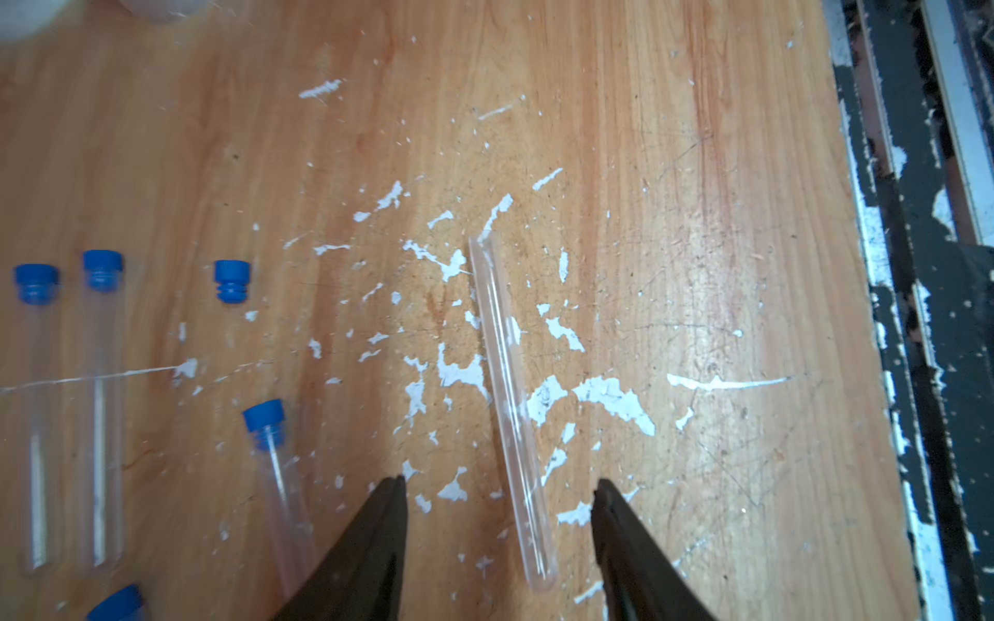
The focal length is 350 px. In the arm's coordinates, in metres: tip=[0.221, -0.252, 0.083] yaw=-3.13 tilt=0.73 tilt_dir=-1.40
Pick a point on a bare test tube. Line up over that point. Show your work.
Bare test tube: pixel (511, 414)
Going straight down, the gripper lands at: (525, 455)
Error right in the picture ≈ -0.007 m
Error up in the picture ≈ 0.017 m
Picture right, in the arm's axes = (cos(yaw), sin(yaw)) = (cos(-3.13), sin(-3.13)) = (-1.000, -0.012)
Picture up, in the arm's axes = (-sin(yaw), cos(yaw)) = (0.012, -1.000)
Move = error right × picture right + error up × picture up = -0.007 × (-1.000, -0.012) + 0.017 × (0.012, -1.000) = (0.007, -0.017) m
Goal = tip + move = (0.221, -0.252) + (0.007, -0.017) = (0.228, -0.269) m
Distance to move = √(0.007² + (-0.017)²) = 0.018 m
Lined up to begin with (within 0.02 m)? 0.018 < 0.02, so yes
